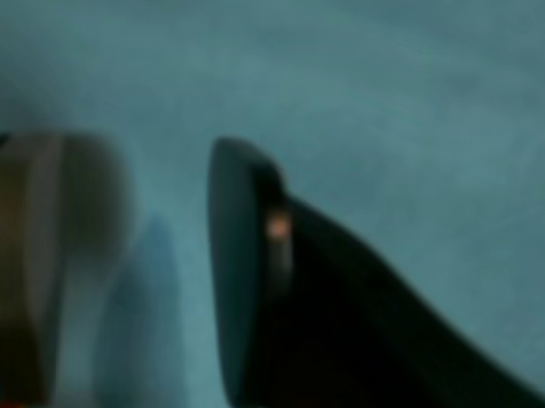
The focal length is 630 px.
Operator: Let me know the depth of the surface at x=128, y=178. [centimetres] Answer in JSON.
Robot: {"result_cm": 14}
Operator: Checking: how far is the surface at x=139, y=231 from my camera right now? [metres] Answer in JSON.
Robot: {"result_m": 0.14}
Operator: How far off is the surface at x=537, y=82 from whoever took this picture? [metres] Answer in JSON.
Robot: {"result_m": 0.16}
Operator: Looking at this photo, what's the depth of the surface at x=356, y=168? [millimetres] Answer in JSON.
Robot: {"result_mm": 151}
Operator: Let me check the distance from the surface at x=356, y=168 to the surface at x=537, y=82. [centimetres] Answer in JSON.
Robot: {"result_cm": 5}
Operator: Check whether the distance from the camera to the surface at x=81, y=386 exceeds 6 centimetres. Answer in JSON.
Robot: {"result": true}
